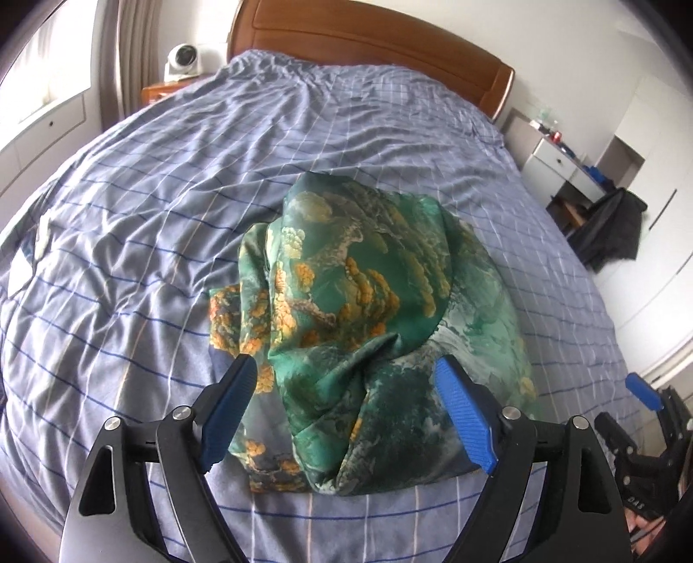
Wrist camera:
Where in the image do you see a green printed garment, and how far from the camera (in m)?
(368, 312), 0.155 m
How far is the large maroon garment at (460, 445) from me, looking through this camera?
I'd need a view that shows the large maroon garment, and this one doesn't.
